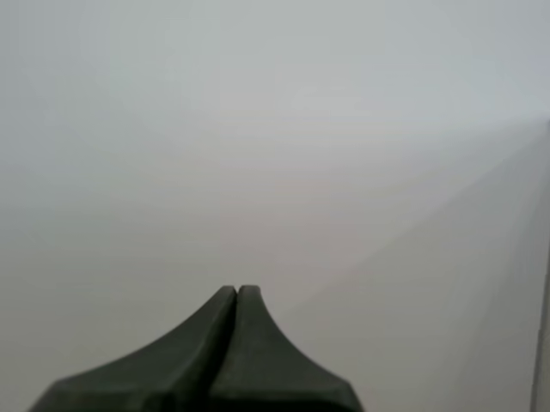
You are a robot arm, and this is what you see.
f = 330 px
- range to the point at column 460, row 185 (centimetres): 43
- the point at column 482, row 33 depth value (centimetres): 41
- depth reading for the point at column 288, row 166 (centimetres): 41
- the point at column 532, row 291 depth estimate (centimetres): 46
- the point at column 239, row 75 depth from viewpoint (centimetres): 40
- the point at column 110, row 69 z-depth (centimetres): 39
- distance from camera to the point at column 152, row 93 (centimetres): 40
